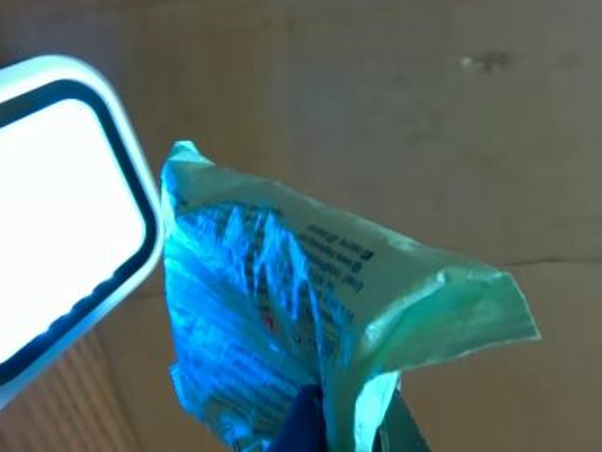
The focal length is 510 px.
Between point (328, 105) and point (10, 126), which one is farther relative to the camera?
point (328, 105)

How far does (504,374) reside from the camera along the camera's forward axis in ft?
0.871

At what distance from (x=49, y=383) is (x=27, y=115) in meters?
0.156

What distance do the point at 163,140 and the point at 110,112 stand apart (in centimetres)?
8.3

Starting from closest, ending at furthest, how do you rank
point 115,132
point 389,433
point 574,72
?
1. point 389,433
2. point 115,132
3. point 574,72

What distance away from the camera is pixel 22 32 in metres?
0.259

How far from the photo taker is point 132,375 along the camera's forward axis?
32.0 cm

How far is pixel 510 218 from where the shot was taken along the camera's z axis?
0.235m

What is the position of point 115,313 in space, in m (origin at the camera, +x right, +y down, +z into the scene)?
(-0.108, 0.051, 0.309)

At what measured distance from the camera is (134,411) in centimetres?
32.1

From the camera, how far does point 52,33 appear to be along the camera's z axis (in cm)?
25.8

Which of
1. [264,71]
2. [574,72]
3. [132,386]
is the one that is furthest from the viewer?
[132,386]

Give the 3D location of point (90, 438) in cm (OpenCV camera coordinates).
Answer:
(-11.3, 11.5, 28.4)

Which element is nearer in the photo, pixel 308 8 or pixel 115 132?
pixel 115 132

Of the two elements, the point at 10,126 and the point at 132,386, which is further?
the point at 132,386

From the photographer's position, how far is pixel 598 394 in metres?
0.256

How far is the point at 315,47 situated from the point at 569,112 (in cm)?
11.6

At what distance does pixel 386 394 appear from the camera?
0.256 ft

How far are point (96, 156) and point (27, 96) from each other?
0.093 ft

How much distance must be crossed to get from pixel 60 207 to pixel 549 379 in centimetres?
24.4

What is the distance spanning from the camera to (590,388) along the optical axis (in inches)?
10.08

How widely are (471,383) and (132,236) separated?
0.193m

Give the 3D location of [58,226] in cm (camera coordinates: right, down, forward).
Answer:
(-7.7, 0.0, 17.2)
